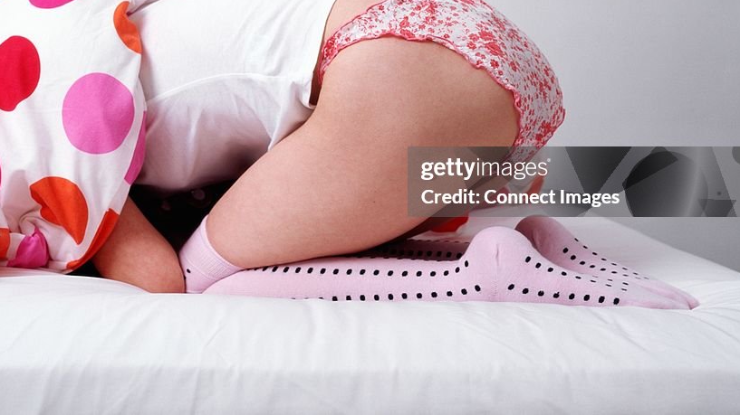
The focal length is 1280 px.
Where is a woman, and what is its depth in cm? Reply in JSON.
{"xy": [344, 146], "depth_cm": 154.3}
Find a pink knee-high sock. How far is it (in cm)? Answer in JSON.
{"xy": [446, 278], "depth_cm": 155.0}
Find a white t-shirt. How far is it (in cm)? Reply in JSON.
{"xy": [231, 70], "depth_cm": 165.7}
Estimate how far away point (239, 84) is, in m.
1.66
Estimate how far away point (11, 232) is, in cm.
165.3
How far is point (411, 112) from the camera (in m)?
1.53
